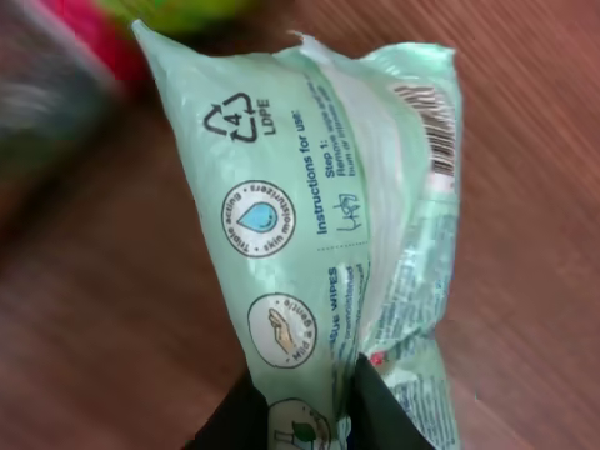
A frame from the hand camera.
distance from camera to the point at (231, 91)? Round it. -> It's roughly 8 centimeters from the lens.
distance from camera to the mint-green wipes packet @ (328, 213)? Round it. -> It's roughly 8 centimeters from the lens.
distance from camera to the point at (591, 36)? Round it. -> It's roughly 14 centimeters from the lens.
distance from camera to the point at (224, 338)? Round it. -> It's roughly 11 centimeters from the lens.
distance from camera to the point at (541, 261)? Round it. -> It's roughly 14 centimeters from the lens.
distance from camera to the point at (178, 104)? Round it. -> It's roughly 8 centimeters from the lens.
